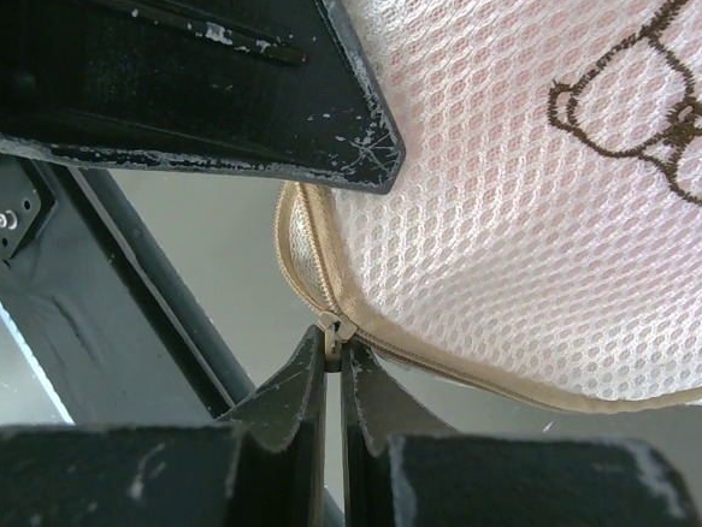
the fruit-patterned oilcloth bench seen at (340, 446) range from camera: Not in this picture
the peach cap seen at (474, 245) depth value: Not in frame
the point at (562, 231) → the point at (183, 321) length: 233 millimetres
the bag seen at (529, 207) camera distance: 114 millimetres
